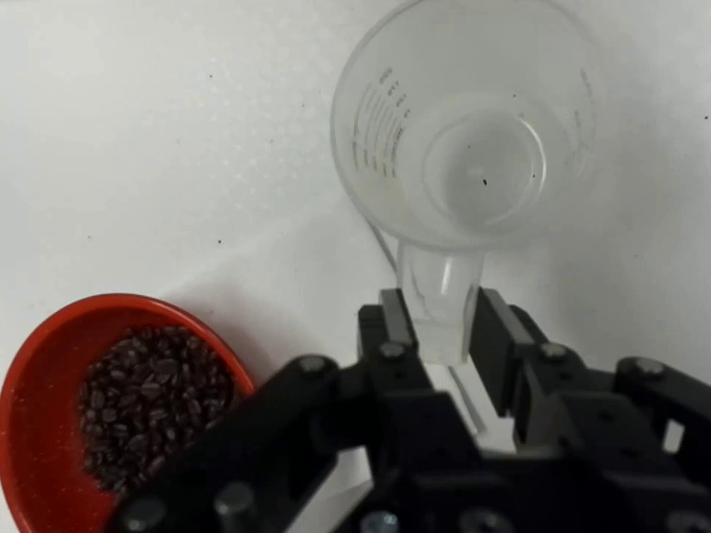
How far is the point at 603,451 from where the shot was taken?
0.303 ft

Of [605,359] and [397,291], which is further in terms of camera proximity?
[605,359]

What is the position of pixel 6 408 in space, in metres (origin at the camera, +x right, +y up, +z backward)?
(-0.200, -0.081, -0.303)

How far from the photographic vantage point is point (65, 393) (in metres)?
0.330

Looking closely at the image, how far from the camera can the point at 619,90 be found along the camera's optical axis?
10.53 inches

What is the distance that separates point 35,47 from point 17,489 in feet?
0.924

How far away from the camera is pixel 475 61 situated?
167 mm

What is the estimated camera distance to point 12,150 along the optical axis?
0.366 metres

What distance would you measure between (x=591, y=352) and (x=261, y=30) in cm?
25.4

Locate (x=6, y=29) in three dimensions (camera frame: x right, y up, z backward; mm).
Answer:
(-240, 163, -365)

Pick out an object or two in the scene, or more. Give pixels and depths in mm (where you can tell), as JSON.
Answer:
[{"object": "clear plastic measuring cup", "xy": [469, 125]}, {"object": "red bowl", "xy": [40, 414], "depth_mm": 319}]

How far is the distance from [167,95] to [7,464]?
0.771 ft

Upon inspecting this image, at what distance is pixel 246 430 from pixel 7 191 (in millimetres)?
359

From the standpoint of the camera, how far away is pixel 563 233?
0.907 feet

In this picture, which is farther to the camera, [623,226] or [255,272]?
[255,272]

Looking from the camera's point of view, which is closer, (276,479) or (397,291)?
(276,479)

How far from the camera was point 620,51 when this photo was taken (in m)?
0.267

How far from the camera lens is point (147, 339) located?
1.068 ft
